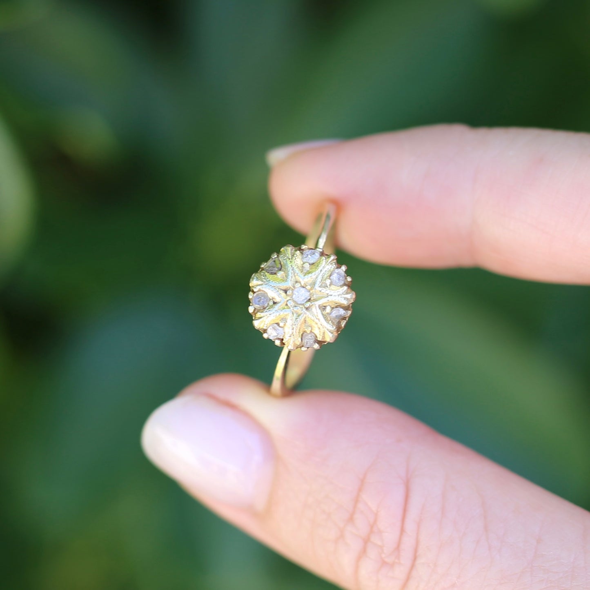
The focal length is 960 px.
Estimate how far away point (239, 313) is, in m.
0.14
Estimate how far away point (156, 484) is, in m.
0.13
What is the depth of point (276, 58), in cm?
13.7
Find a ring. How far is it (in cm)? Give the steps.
Pixel: (301, 300)
Opposite edges: (278, 396), (328, 203)
Apparent size = sqrt((328 - 278)^2 + (396 - 203)^2) = 199 px
Real size ≈ 2.0 cm
Depth = focal length * real size / apparent size = 960 * 2.0 / 199 = 9.6 cm
